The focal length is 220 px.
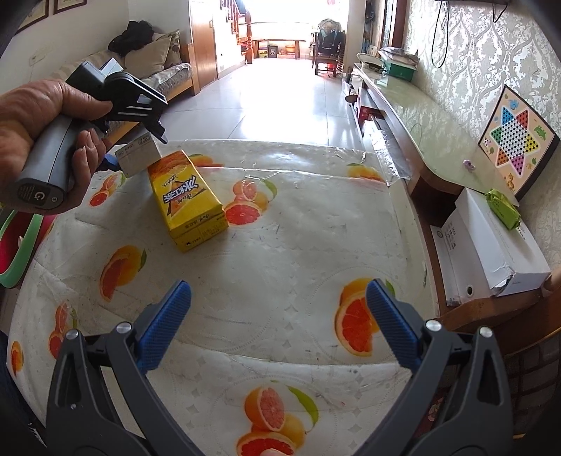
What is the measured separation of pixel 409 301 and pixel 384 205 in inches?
4.76

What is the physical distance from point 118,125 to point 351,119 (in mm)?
1645

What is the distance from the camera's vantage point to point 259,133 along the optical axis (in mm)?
1247

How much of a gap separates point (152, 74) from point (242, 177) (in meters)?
1.88

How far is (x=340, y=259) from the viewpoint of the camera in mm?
196

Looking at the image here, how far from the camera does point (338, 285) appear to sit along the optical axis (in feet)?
0.59

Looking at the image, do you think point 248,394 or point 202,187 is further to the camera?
point 202,187

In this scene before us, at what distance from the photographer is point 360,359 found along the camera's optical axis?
0.442 feet

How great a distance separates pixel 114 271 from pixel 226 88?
7.737ft

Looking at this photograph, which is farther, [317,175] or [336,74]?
[336,74]

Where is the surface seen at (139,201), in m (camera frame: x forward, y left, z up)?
(0.248, 0.189, 0.025)

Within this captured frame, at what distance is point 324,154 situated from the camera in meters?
0.31

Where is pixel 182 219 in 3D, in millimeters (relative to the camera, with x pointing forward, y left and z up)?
(180, 86, 0)

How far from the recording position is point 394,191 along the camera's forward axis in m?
0.60

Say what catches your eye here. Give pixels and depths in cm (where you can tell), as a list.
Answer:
- tabletop [298,245]: 20.7 cm
- green-rimmed red bin [17,241]
- yellow tea carton [187,200]: 19.4 cm

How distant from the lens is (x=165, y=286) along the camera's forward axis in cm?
17.6

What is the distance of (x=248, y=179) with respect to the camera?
0.889 ft
